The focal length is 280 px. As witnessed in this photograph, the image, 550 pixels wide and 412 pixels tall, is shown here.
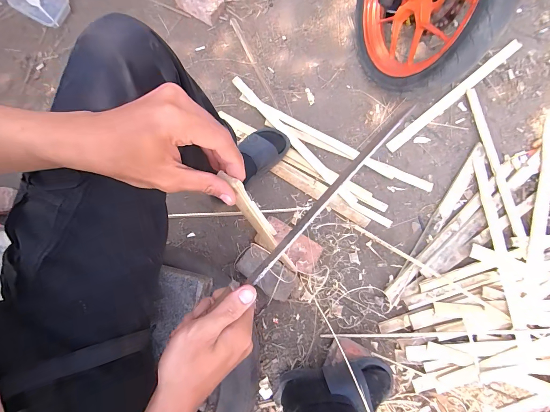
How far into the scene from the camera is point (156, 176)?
232 millimetres

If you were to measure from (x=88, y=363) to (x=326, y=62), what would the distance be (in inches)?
38.10

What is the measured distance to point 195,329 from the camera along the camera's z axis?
0.866ft

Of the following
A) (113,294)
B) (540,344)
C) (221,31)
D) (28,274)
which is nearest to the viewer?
(28,274)

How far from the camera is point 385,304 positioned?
76.7cm

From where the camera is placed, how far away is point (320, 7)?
3.217 ft

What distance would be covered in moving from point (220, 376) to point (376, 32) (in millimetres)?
975

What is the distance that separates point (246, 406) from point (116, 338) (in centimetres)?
33.3

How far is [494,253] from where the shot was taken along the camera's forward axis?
2.498 feet

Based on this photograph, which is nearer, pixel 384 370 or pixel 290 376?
pixel 384 370

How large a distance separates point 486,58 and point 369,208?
2.123ft

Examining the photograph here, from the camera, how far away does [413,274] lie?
30.16 inches

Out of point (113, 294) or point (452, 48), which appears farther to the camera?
point (452, 48)

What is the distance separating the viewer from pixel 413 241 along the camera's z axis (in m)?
0.799

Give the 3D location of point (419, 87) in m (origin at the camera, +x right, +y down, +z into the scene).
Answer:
(0.362, -0.299, 0.715)

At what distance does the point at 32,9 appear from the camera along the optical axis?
97.1cm

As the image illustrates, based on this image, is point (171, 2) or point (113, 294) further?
point (171, 2)

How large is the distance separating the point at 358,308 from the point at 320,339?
0.130 metres

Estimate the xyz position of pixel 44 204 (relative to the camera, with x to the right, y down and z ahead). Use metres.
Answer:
(-0.261, -0.001, 0.322)

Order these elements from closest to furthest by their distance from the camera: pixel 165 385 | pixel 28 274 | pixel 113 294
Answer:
1. pixel 165 385
2. pixel 28 274
3. pixel 113 294

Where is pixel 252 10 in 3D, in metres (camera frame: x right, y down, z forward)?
(-0.077, -0.670, 0.974)

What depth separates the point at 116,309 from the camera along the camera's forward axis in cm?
38.5

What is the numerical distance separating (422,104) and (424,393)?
2.667ft
